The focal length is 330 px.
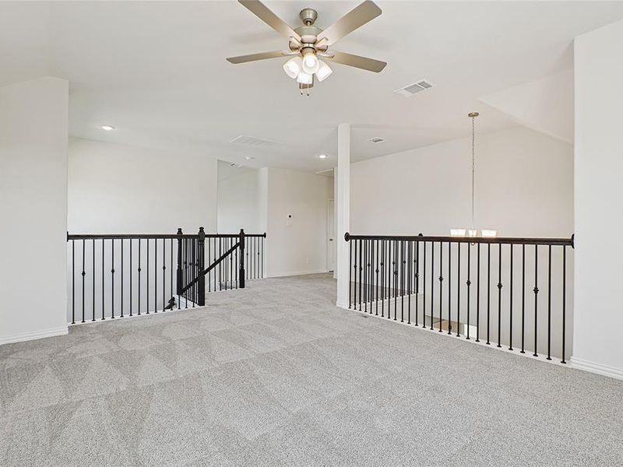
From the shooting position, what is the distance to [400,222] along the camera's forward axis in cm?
671

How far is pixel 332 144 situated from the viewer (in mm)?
5995

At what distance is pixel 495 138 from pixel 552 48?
2625 millimetres

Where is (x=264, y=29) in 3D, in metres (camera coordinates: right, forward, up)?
(-0.37, 2.63, 1.62)

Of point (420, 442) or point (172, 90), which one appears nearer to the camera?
point (420, 442)

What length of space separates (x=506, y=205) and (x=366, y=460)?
4.79m

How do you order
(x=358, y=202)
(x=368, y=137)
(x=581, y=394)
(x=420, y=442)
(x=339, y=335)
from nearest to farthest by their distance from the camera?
(x=420, y=442), (x=581, y=394), (x=339, y=335), (x=368, y=137), (x=358, y=202)

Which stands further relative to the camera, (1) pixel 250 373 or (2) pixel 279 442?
(1) pixel 250 373

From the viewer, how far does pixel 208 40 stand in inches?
108

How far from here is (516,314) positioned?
5.02m

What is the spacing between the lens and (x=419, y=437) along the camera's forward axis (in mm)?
1716

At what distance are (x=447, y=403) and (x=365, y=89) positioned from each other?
314 centimetres

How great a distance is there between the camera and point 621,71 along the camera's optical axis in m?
2.40

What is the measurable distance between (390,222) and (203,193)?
4.08 metres

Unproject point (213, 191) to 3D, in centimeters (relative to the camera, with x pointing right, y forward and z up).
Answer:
(-215, 735, 94)

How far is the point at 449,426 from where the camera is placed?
1.81 m

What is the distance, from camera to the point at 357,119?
15.3ft

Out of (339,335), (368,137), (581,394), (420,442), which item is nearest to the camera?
(420,442)

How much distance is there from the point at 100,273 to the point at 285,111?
4.55m

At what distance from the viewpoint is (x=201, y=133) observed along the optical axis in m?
5.46

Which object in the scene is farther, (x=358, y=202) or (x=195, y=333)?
(x=358, y=202)

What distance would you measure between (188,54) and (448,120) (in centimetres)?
349

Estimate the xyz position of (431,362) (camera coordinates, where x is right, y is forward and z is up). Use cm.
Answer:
(99, 271, -107)
